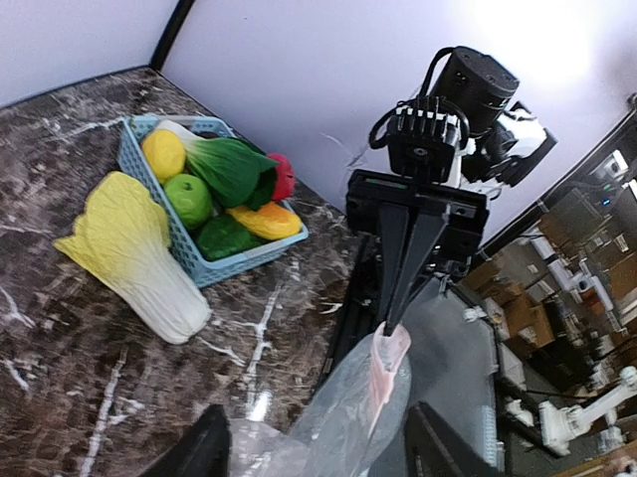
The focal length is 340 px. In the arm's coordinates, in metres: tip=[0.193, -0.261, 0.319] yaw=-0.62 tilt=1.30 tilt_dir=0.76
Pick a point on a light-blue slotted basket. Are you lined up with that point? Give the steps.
Light-blue slotted basket: at (204, 272)
Where the gripper would land if lowered vertically: (144, 474)
Offset right in the picture ≈ 0.005 m
Offset up in the picture ≈ 0.241 m
Picture right, in the arm's axes = (cos(yaw), sin(yaw)) = (cos(-0.62), sin(-0.62)) = (0.814, -0.581)
Picture up, in the arm's axes = (-sin(yaw), cos(yaw)) = (0.581, 0.814)
Move = offset right * picture right + offset up * picture up = 0.005 * (0.814, -0.581) + 0.241 * (0.581, 0.814) = (0.144, 0.193) m
Goal = tip + move = (0.193, -0.261) + (0.144, 0.193) = (0.337, -0.068) m
Length of the move = sqrt(0.144^2 + 0.193^2) = 0.241 m
Lined up (within 0.02 m)? 0.241 >= 0.02, so no
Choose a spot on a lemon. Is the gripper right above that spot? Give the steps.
Lemon: at (164, 151)
Where the gripper would land if lowered vertically: (144, 474)
Offset right in the picture ≈ -0.111 m, after correcting for the viewing angle (in raw pixels, the point is right of the landing spot)
Offset up in the picture ≈ 0.369 m
Picture right, in the arm's axes = (cos(yaw), sin(yaw)) = (cos(-0.62), sin(-0.62)) = (0.814, -0.581)
Picture up, in the arm's axes = (-sin(yaw), cos(yaw)) = (0.581, 0.814)
Move = offset right * picture right + offset up * picture up = -0.111 * (0.814, -0.581) + 0.369 * (0.581, 0.814) = (0.124, 0.365) m
Goal = tip + move = (0.193, -0.261) + (0.124, 0.365) = (0.317, 0.104) m
Length of the move = sqrt(0.124^2 + 0.365^2) = 0.385 m
Lined up (within 0.02 m)? 0.385 >= 0.02, so no
